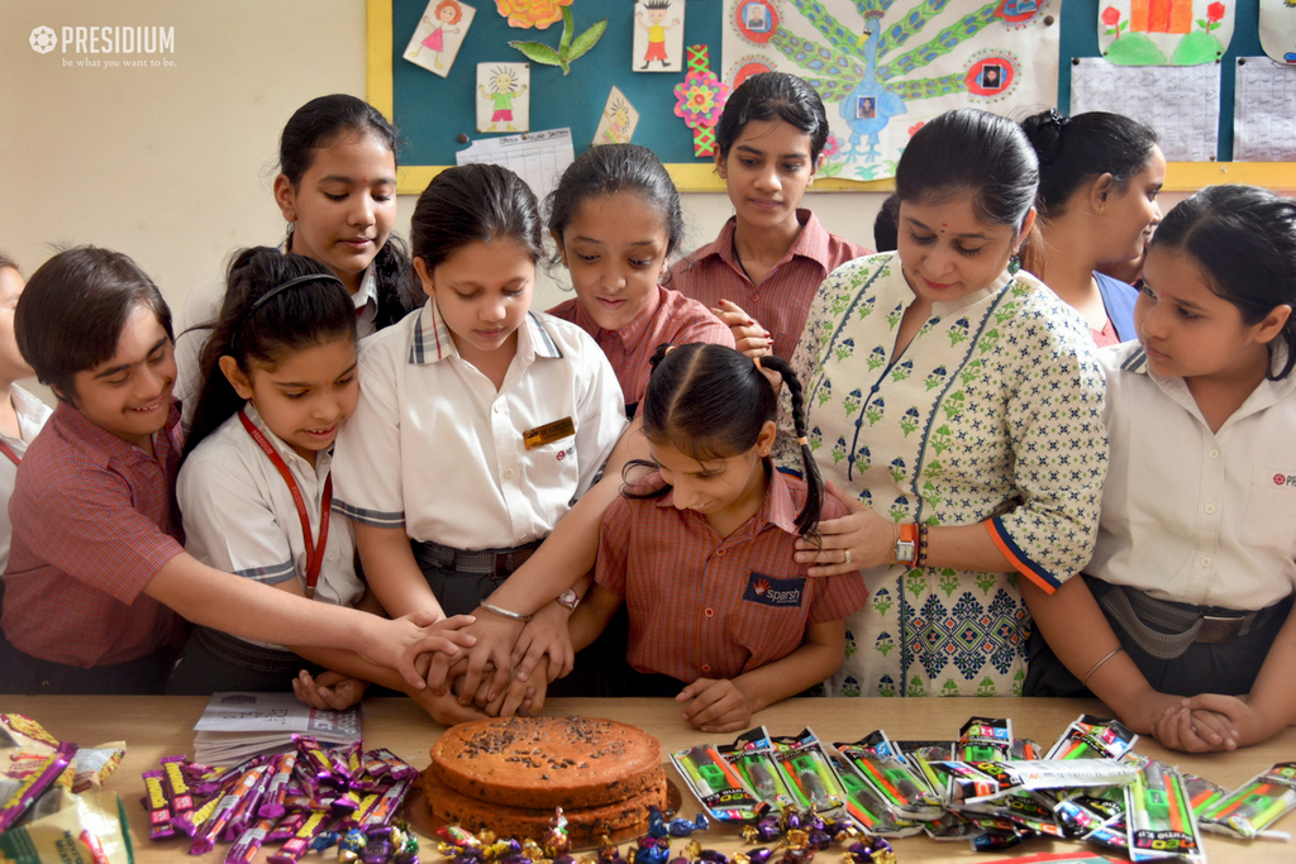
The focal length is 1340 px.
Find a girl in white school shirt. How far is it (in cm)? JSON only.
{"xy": [471, 414], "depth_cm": 166.8}
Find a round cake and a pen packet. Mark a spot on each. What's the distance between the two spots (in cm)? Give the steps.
Round cake: at (546, 776), depth ≈ 134.6 cm
Pen packet: at (891, 777), depth ≈ 142.1 cm
Difference across the image ≈ 36.0 cm
Depth difference = 142.1 − 134.6 = 7.5 cm
Total distance = √(difference across the image² + depth difference²) = √(36.0² + 7.5²) = 36.8 cm
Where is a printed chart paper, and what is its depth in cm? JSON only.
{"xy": [1156, 101], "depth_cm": 270.7}
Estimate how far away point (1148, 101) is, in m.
2.71
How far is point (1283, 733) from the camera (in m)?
1.57
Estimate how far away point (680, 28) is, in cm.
269.6
